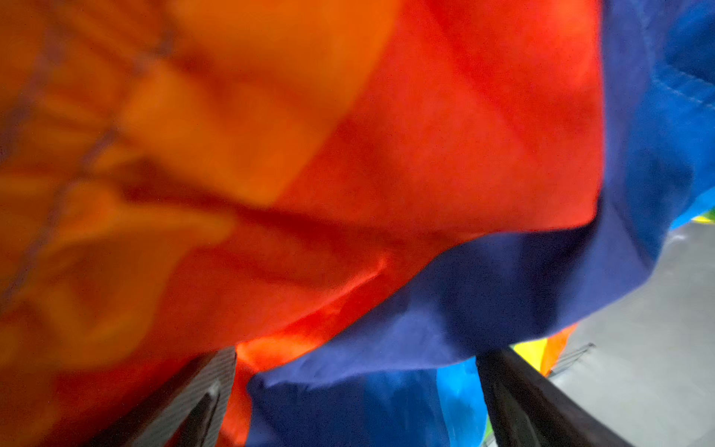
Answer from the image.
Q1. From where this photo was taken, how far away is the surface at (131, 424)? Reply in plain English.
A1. In camera coordinates, the surface at (131, 424) has a depth of 6.0 centimeters.

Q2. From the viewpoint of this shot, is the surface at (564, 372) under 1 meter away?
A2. yep

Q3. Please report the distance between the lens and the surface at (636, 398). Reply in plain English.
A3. Relative to the camera, the surface at (636, 398) sits at a depth of 52.2 centimeters.

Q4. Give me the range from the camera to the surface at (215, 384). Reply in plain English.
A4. From the lens, the surface at (215, 384) is about 8.2 centimeters away.

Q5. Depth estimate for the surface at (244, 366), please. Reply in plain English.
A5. The distance from the camera to the surface at (244, 366) is 10.2 centimeters.

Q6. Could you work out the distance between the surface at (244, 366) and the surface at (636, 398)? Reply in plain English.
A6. The surface at (636, 398) lies at a distance from the surface at (244, 366) of about 81.3 centimeters.

